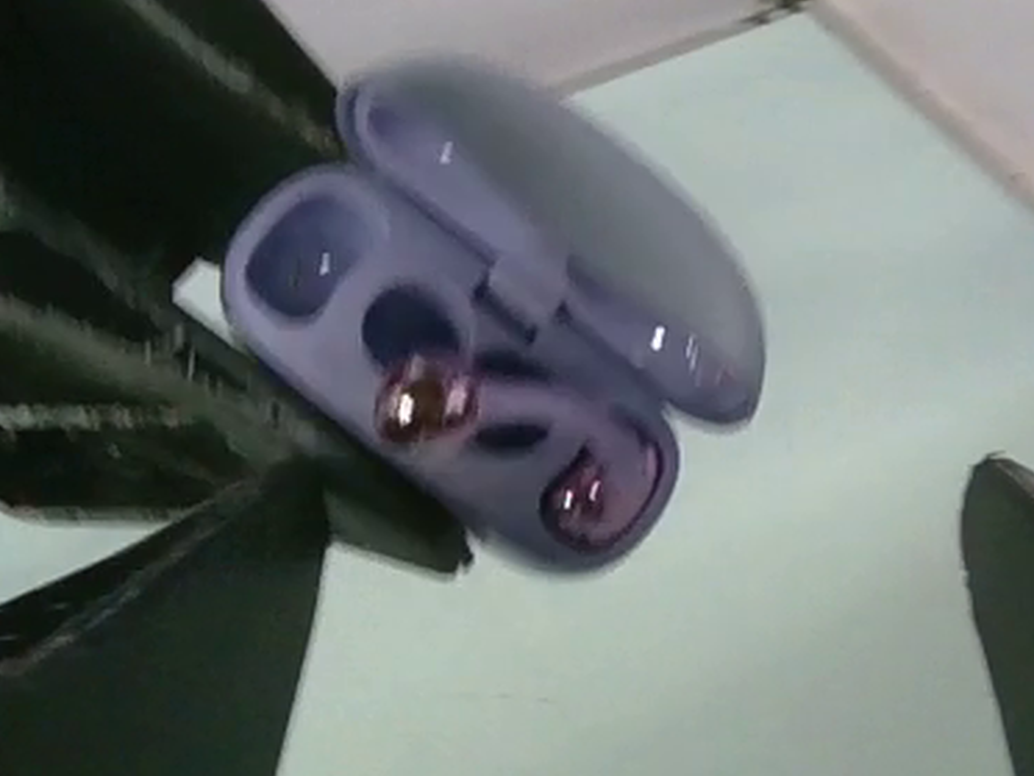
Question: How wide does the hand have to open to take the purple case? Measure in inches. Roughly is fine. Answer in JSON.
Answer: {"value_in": 2}

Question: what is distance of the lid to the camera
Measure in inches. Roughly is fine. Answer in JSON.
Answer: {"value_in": 5}

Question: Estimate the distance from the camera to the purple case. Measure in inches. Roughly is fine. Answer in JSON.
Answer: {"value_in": 6}

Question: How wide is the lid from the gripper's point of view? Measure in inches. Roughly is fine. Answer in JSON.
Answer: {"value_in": 1}

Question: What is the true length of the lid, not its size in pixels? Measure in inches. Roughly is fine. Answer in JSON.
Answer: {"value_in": 2}

